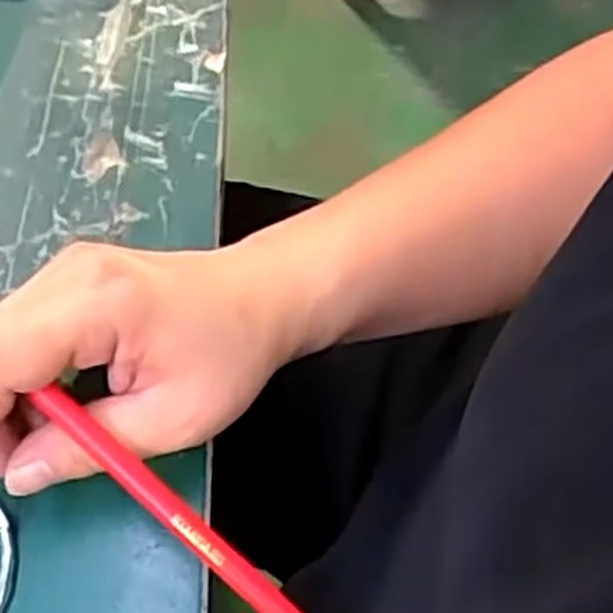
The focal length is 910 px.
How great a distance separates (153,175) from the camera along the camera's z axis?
381 mm

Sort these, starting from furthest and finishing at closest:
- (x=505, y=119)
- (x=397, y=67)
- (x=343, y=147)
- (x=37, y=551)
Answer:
(x=397, y=67), (x=343, y=147), (x=505, y=119), (x=37, y=551)

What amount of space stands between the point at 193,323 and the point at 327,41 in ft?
3.882

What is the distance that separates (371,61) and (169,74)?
106.0 centimetres

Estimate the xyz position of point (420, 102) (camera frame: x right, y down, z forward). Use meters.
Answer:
(0.168, -0.298, 1.370)

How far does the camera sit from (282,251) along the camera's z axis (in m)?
0.324

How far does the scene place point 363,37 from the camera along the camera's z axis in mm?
1408

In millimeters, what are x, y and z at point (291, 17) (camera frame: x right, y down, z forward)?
(-21, -423, 1388)

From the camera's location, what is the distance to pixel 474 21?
1.415 metres

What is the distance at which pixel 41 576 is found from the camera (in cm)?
30.9

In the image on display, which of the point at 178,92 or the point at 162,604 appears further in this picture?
the point at 178,92

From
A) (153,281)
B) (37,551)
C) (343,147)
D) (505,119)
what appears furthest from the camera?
(343,147)

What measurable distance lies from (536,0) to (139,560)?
130.6cm

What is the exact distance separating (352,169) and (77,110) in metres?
0.888

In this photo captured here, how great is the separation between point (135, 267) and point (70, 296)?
0.024 meters

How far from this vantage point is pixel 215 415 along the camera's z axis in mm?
291

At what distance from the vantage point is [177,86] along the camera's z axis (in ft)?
1.307

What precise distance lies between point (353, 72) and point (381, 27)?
0.249ft

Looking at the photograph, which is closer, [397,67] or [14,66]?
[14,66]

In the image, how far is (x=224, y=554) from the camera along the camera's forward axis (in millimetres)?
279

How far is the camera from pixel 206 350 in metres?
0.288

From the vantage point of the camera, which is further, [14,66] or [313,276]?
[14,66]

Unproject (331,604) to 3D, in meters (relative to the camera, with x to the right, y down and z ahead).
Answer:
(0.010, 0.118, 0.352)
